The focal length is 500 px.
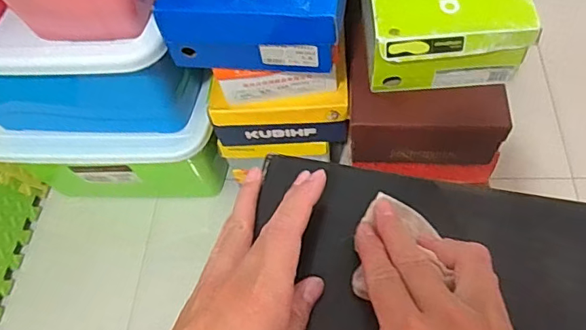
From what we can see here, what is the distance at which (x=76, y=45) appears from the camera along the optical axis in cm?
64.5

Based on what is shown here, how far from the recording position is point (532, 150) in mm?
992

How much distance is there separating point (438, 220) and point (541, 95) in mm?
853

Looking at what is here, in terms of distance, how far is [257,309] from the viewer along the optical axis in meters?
0.259

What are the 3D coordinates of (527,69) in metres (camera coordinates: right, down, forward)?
(0.514, -0.209, 1.052)

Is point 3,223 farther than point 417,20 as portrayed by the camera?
Yes

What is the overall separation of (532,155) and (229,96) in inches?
25.36

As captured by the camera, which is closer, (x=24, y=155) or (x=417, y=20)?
(x=417, y=20)

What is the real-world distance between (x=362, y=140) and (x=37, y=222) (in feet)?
2.307

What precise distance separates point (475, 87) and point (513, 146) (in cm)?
40.6

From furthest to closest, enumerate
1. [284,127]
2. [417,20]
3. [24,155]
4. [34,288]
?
1. [34,288]
2. [24,155]
3. [284,127]
4. [417,20]

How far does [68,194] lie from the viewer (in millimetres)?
1071

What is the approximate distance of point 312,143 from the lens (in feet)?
2.630

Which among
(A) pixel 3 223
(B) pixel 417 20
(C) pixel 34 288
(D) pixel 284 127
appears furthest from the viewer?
(C) pixel 34 288

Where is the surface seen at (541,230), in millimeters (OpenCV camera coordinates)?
(158, 41, 313)

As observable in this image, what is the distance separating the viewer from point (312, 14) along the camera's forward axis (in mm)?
544

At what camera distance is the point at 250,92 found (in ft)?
2.309

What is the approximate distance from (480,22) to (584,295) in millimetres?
371

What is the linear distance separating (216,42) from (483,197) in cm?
40.1

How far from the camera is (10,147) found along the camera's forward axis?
33.34 inches

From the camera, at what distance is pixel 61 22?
0.614m

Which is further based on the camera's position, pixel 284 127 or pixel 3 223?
pixel 3 223

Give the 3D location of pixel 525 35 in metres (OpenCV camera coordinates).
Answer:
(0.275, -0.153, 0.566)
